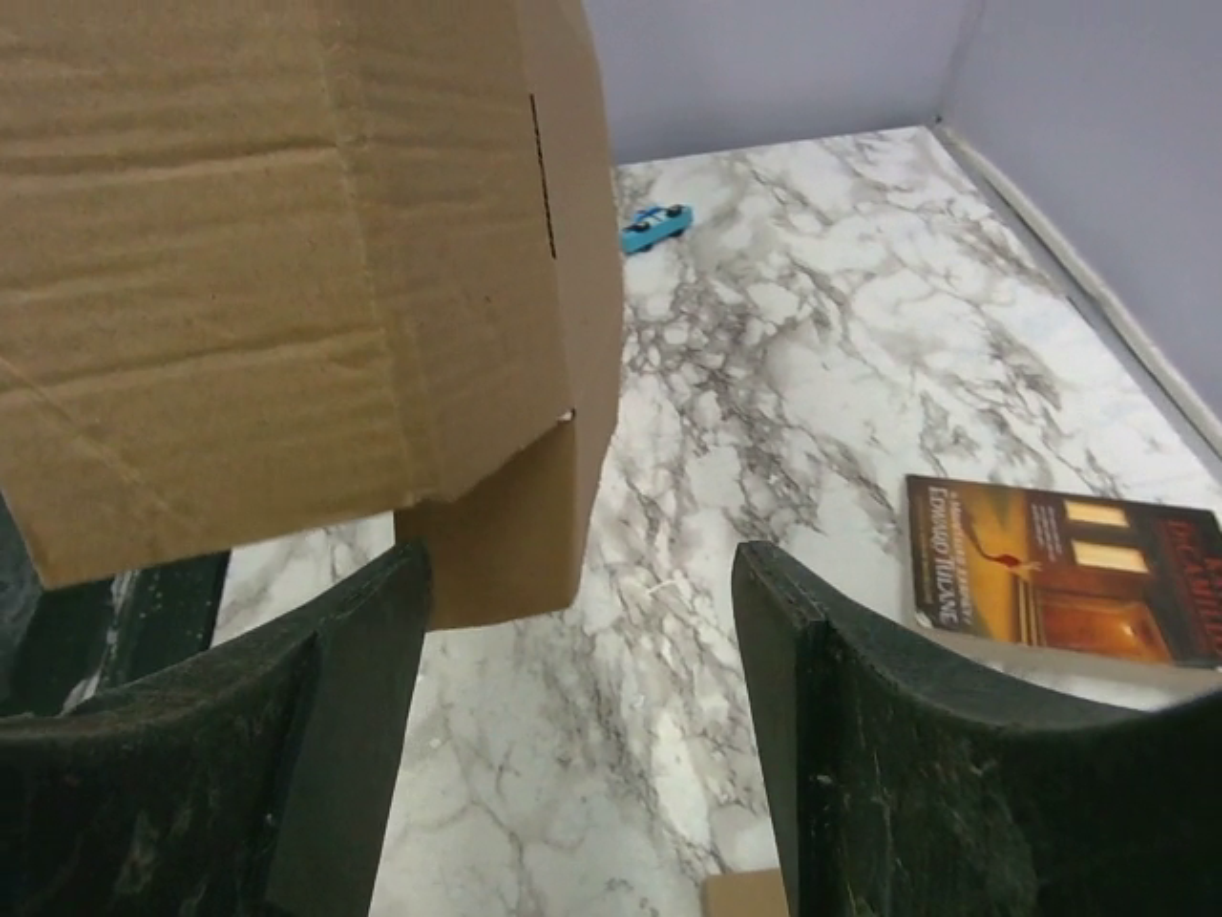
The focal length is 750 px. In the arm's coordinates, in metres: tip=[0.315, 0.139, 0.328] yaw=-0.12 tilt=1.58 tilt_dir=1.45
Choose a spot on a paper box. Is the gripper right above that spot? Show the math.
Paper box: at (312, 291)
Where the gripper would land: (580, 554)
Offset right in the image: about -0.025 m
Offset up in the image: about -0.013 m, ignoring height (the point only appears above the landing spot because of the viewpoint)
Image right, in the arm's axes = (cos(yaw), sin(yaw)) = (cos(-0.12), sin(-0.12)) = (0.993, -0.120)
Image up, in the arm's axes = (-sin(yaw), cos(yaw)) = (0.120, 0.993)
Move = offset right * image right + offset up * image up = -0.025 * (0.993, -0.120) + (-0.013) * (0.120, 0.993) = (-0.026, -0.010) m
Target = tip + move = (0.315, 0.139) + (-0.026, -0.010) = (0.289, 0.129) m
Distance to move = sqrt((-0.026)^2 + (-0.010)^2) = 0.028 m
Lined up (within 0.02 m)? 0.028 >= 0.02, so no
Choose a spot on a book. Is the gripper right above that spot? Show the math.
Book: at (1016, 564)
Where the gripper would land: (580, 554)
Offset right in the image: about 0.252 m
Offset up in the image: about 0.166 m
Image right, in the arm's axes = (cos(yaw), sin(yaw)) = (cos(-0.12), sin(-0.12)) = (0.993, -0.120)
Image up, in the arm's axes = (-sin(yaw), cos(yaw)) = (0.120, 0.993)
Move = offset right * image right + offset up * image up = 0.252 * (0.993, -0.120) + 0.166 * (0.120, 0.993) = (0.270, 0.135) m
Target = tip + move = (0.315, 0.139) + (0.270, 0.135) = (0.585, 0.274) m
Distance to move = sqrt(0.270^2 + 0.135^2) = 0.302 m
Lined up (within 0.02 m)? 0.302 >= 0.02, so no
